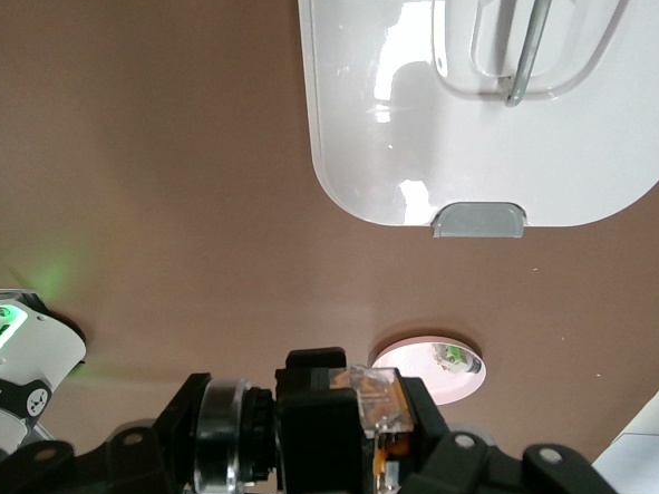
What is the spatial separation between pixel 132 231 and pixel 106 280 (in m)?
0.114

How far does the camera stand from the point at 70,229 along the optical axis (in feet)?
1.791

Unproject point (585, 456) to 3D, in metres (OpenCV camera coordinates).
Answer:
(0.545, 0.445, 0.907)

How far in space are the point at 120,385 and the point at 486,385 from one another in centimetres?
66.1

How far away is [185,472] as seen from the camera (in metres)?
0.126

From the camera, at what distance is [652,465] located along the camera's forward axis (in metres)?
0.922

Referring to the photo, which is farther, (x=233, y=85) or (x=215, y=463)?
(x=233, y=85)

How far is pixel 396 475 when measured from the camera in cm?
12.7

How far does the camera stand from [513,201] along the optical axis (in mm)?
298

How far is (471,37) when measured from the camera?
23.5cm

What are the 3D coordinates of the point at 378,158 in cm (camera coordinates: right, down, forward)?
(3.2, -5.8, 28.4)

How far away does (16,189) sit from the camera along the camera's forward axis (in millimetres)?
507

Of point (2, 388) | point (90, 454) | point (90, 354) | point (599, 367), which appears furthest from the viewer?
point (90, 354)

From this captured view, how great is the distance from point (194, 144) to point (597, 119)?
36.3 centimetres

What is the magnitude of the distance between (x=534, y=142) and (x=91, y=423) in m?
1.009

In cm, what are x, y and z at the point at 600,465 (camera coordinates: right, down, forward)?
(59.5, 48.0, 93.7)

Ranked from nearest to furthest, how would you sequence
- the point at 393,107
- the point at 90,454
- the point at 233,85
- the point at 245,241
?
1. the point at 90,454
2. the point at 393,107
3. the point at 233,85
4. the point at 245,241

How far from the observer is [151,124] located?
44.0 cm

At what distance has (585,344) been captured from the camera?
2.124ft

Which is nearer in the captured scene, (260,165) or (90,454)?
(90,454)

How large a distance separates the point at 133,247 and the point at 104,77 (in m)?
0.223

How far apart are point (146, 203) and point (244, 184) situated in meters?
0.126

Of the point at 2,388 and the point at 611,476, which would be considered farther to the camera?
the point at 611,476
